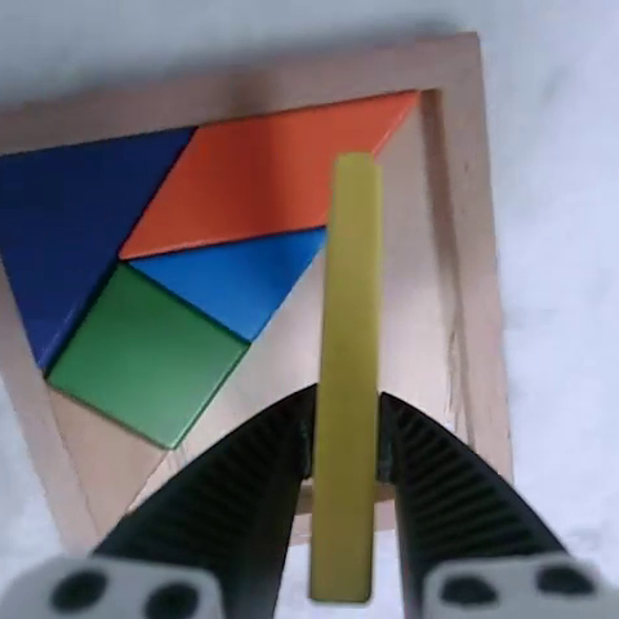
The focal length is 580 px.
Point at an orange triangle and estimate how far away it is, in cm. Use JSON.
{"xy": [265, 174], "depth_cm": 13.7}
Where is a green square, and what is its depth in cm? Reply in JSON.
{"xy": [148, 355], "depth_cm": 14.7}
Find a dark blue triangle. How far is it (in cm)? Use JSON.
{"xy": [58, 232], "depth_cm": 13.8}
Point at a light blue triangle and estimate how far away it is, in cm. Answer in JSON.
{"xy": [231, 276], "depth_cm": 14.3}
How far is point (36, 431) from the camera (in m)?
0.154
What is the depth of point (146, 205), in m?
0.137
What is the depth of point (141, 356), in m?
0.147
